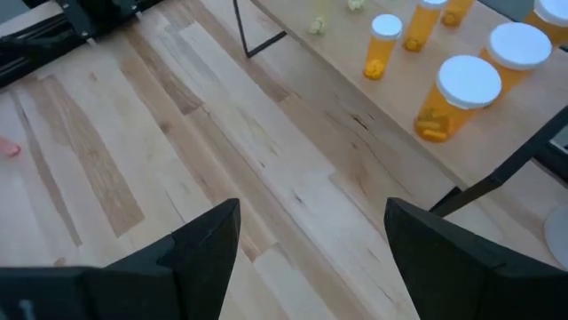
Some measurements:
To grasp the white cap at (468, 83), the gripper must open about 1.8 inches.
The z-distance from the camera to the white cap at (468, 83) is 8.4 inches.
